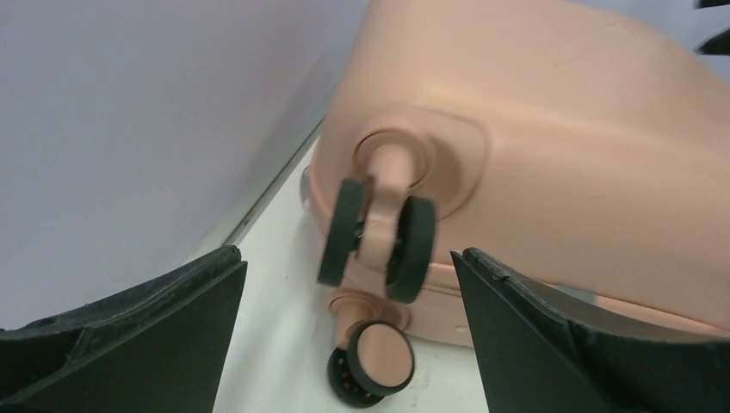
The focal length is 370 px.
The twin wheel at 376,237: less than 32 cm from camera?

yep

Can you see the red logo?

nope

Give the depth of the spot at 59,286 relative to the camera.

Its depth is about 22.3 cm.

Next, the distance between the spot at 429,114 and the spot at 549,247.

About 11.3 cm, straight-line.

